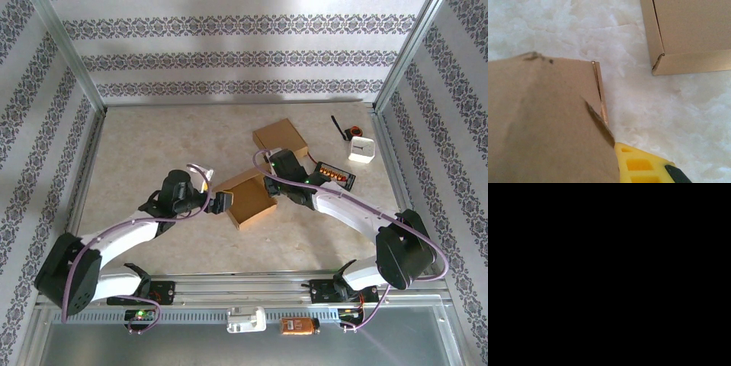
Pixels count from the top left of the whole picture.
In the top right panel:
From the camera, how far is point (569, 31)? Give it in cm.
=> The camera is 25.1 cm from point (569, 31).
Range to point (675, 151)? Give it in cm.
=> That's 19.9 cm.
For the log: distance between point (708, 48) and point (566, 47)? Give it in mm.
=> Around 203 mm.
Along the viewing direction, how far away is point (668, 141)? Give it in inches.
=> I'd say 8.0 in.
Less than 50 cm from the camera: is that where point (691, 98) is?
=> Yes
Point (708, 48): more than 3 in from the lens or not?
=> Yes
